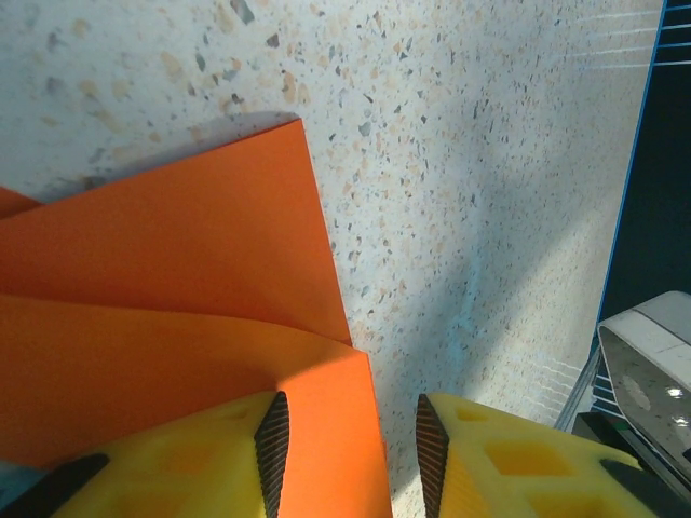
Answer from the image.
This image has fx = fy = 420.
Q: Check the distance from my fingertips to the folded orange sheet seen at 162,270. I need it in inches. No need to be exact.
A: Approx. 2 inches
